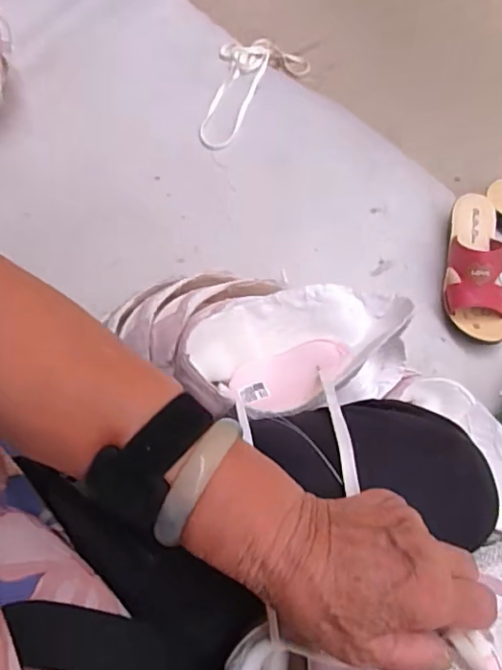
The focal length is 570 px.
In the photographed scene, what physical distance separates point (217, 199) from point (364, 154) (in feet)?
0.807

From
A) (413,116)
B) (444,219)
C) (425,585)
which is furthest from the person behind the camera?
(413,116)

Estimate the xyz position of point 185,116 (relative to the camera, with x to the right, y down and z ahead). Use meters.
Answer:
(-0.104, -0.353, 0.986)

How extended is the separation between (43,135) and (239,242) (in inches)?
14.99

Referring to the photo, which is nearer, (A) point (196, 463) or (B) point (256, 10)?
(A) point (196, 463)

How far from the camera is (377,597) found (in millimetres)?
236

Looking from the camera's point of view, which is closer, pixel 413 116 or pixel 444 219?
pixel 444 219

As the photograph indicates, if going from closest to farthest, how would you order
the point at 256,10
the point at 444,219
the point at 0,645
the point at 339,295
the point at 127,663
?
the point at 0,645 < the point at 127,663 < the point at 339,295 < the point at 444,219 < the point at 256,10

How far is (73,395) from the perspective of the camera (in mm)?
250

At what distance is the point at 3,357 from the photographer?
247 millimetres

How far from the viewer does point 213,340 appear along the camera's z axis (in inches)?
19.64

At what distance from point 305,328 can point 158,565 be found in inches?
11.34

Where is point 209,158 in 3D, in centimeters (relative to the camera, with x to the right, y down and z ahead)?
(-6.4, -28.1, 96.3)

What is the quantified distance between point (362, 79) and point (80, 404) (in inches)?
36.27

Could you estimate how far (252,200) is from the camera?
929 mm

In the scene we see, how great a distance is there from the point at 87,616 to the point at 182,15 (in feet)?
3.401

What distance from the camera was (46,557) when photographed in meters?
0.287

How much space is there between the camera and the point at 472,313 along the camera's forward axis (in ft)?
2.525

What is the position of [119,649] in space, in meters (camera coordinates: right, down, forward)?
(-0.065, 0.155, 0.270)

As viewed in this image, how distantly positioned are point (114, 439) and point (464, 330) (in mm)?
637

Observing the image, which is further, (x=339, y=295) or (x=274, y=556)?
(x=339, y=295)

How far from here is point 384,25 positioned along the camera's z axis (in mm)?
1043

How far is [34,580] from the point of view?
271 mm
